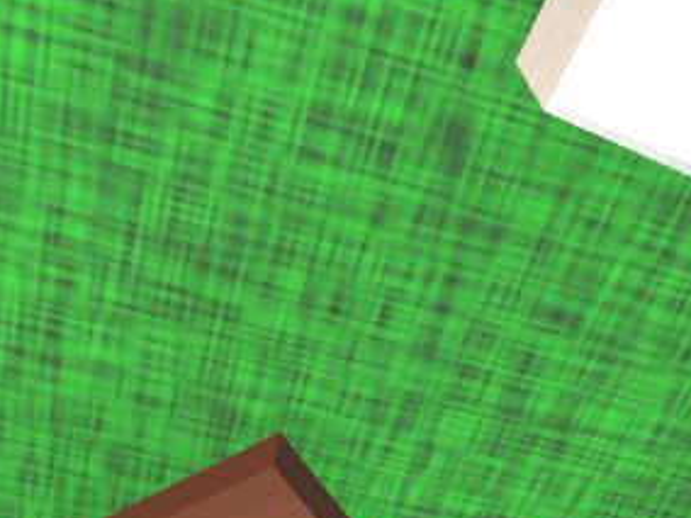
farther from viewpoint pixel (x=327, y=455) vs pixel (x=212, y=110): pixel (x=327, y=455)
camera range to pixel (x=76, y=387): 13.3 centimeters
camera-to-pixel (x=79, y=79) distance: 11.3 centimeters
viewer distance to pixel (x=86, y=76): 11.3 centimeters
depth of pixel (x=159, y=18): 10.9 centimeters
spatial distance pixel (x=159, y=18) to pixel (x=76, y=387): 5.9 centimeters
